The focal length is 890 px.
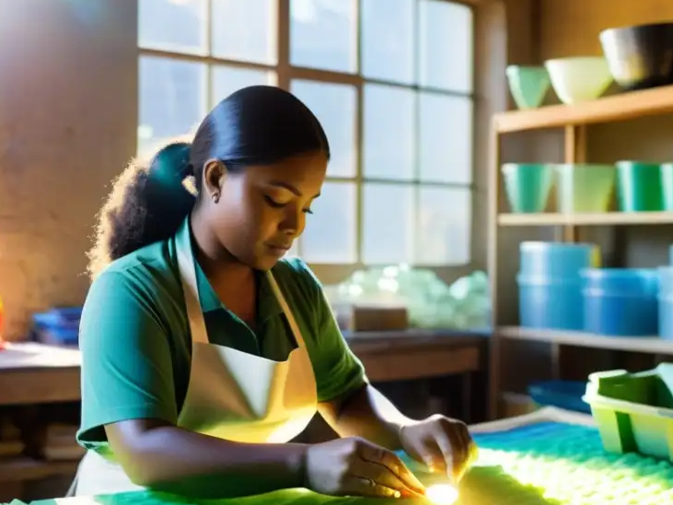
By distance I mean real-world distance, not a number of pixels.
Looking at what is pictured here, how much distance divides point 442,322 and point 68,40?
1.64m

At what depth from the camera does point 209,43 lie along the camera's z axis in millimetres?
3187

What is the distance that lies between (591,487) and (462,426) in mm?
215

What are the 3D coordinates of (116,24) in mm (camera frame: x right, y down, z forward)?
(-702, -727, 2875)

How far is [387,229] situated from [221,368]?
224 centimetres

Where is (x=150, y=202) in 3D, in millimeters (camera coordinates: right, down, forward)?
(-329, -89, 1588)

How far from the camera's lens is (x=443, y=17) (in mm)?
3803

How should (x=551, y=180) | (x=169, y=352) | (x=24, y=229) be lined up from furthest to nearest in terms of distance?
(x=551, y=180) > (x=24, y=229) > (x=169, y=352)

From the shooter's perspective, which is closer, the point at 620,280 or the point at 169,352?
the point at 169,352

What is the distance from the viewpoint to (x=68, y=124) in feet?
9.18

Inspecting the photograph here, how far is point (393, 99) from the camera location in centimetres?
366

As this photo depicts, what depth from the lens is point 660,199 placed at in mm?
3016

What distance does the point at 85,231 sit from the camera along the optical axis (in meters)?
2.83

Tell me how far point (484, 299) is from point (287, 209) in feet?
7.03

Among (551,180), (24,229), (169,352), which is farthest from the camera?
(551,180)

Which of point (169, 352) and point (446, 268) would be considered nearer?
point (169, 352)

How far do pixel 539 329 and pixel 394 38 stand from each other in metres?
1.33

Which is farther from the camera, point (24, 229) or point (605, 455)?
point (24, 229)

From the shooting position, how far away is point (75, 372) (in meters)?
2.29

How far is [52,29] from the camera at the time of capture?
9.08ft

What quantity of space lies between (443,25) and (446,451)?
9.13 ft

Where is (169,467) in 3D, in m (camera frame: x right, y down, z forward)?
(-0.22, 0.29, 1.21)

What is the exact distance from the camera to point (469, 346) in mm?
3297
